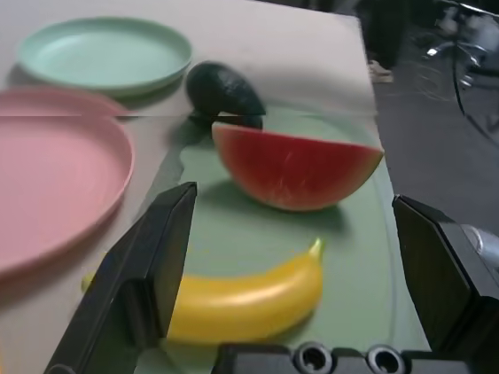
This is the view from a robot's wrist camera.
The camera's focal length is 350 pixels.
range the avocado at pixel (217, 89) to the green plate at pixel (115, 57): 193 mm.
the green plate at pixel (115, 57) depth (from camera): 440 mm.
width across the avocado at pixel (217, 89): 64 mm.
farther one between the avocado at pixel (217, 89) and the banana: The avocado.
